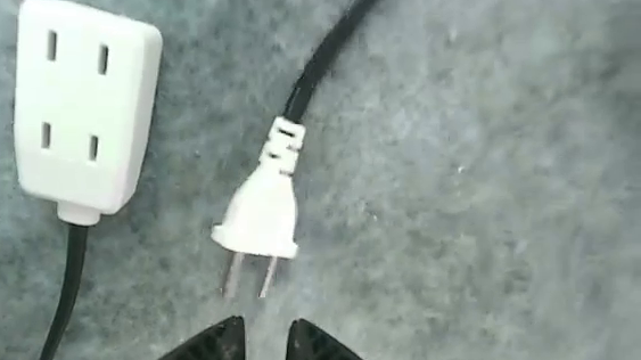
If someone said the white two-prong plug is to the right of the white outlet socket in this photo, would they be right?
Yes
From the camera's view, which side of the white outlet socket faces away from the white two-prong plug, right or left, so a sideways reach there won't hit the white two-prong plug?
Left
